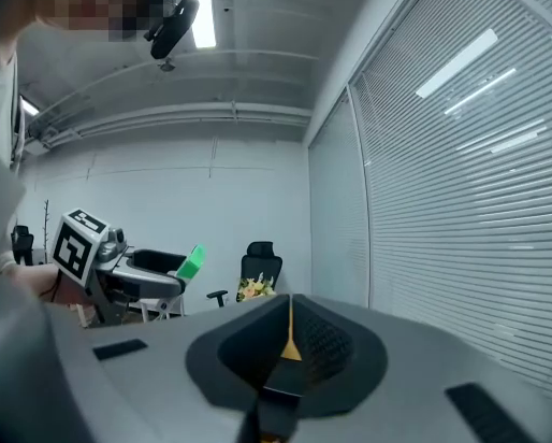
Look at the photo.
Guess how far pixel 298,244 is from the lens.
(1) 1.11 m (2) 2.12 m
2
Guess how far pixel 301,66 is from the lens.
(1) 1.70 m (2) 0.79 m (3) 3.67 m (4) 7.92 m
1
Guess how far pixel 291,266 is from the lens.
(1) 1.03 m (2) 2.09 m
2
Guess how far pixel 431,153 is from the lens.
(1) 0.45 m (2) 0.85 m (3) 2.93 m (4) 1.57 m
1
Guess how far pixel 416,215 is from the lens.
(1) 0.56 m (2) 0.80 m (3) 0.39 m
1
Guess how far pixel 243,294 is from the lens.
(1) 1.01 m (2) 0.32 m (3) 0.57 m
3
